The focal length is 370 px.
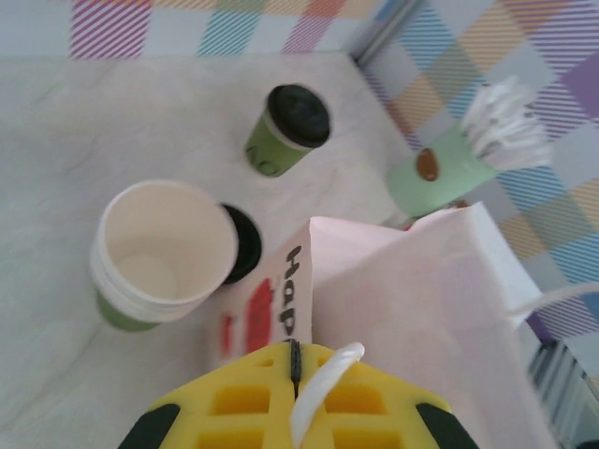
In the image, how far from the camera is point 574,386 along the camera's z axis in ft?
2.248

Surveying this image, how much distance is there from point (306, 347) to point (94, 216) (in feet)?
1.174

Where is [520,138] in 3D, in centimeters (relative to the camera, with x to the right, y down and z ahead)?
(34.0, -13.0, 54.7)

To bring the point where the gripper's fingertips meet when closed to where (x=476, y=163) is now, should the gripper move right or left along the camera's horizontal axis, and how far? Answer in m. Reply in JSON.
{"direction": "right", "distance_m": 0.265}

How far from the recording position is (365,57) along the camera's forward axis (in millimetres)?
814

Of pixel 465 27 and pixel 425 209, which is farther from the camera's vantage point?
pixel 465 27

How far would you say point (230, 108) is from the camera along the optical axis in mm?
542

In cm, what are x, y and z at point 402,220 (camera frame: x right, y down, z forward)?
(18.8, -0.9, 63.6)

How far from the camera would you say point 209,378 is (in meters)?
0.072

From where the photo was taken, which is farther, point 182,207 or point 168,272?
point 168,272

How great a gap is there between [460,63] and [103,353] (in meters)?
0.763

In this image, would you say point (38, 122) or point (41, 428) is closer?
point (41, 428)

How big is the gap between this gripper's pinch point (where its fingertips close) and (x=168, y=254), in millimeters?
272

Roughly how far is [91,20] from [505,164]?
0.560 m

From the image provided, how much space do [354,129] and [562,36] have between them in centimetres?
36.4

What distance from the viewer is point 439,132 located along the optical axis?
783mm

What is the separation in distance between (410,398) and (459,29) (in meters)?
0.806

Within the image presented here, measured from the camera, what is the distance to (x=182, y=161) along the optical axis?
45.9 centimetres

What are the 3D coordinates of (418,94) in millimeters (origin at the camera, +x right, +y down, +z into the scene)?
(269, -282, 789)

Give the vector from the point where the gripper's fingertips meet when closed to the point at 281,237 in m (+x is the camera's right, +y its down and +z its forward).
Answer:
(-0.018, -0.020, 0.394)

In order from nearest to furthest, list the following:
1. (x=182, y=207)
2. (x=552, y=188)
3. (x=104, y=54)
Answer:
(x=182, y=207), (x=104, y=54), (x=552, y=188)

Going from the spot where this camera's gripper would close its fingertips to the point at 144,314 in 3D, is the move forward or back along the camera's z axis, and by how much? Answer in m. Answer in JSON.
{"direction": "forward", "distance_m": 0.163}

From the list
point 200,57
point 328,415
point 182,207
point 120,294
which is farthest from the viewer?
point 200,57

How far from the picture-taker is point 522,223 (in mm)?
722

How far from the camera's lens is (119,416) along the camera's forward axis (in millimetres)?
314

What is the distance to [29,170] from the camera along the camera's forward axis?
36.2 cm

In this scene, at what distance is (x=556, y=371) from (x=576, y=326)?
4.07 inches
